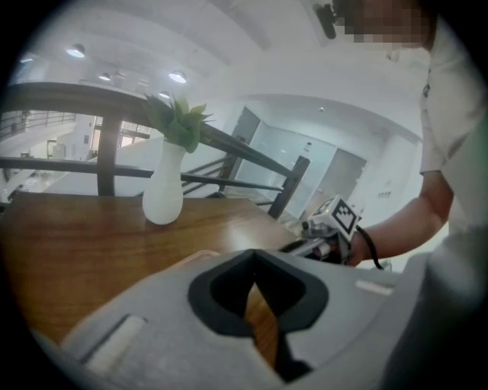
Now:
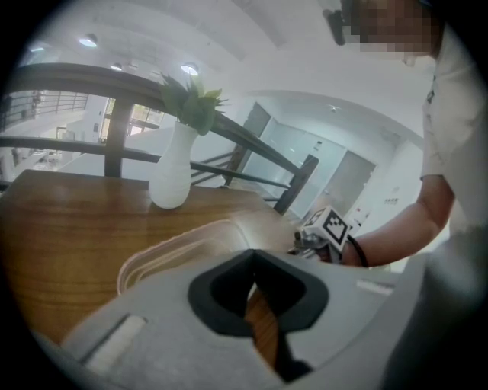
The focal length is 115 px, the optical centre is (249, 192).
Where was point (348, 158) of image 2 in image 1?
[338, 156]
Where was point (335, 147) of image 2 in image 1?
[326, 146]
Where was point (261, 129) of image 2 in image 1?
[251, 134]
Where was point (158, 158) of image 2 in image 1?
[150, 173]
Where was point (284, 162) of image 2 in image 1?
[276, 166]
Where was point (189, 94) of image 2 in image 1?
[173, 114]
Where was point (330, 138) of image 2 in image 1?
[320, 137]
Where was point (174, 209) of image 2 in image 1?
[169, 224]
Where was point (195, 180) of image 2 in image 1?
[188, 189]
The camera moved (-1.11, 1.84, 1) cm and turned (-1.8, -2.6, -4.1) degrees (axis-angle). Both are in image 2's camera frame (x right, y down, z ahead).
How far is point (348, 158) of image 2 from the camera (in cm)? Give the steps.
Same point in image 1: (338, 156)
Lens distortion: too large to triangulate
Depth ~ 255.3 cm
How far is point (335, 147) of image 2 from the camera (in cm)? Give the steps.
Same point in image 1: (326, 146)
Lens distortion: too large to triangulate
Depth ~ 274.5 cm
